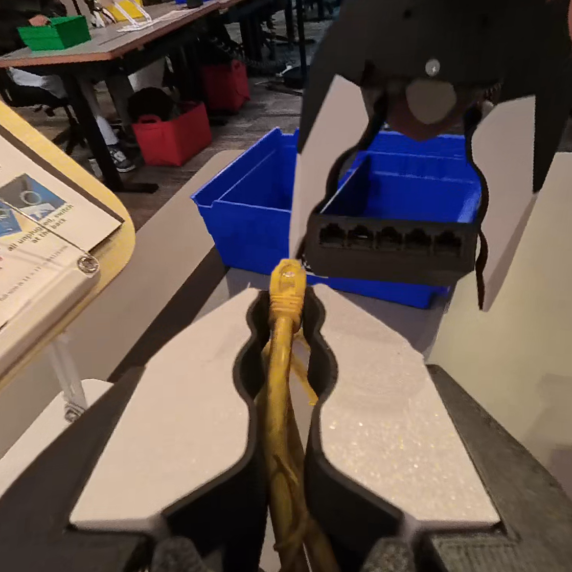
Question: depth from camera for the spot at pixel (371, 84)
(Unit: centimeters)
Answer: 21.2

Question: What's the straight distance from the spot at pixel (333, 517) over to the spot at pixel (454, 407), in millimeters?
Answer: 33

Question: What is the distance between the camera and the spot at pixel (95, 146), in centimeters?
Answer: 241.4

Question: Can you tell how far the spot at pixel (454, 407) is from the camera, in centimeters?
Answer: 8.0

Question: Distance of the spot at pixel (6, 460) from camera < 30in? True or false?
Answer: True.

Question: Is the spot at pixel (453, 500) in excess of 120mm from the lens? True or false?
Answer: False.

